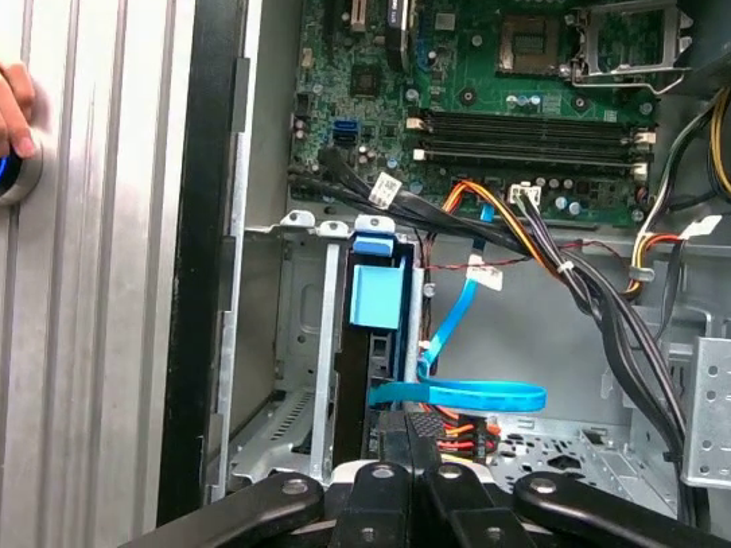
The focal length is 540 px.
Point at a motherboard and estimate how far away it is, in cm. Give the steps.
Pixel: (493, 43)
Edge pixels: (302, 33), (676, 68)
Span in pixels = √((676 − 302)² + (68 − 33)²) = 376 px
True span ≈ 24.7 cm
Distance from the camera = focal length × true span / span in pixels = 540 × 24.7 / 376 = 35.5 cm
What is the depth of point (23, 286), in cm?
42.3
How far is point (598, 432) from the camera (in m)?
0.371
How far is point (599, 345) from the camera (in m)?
0.375
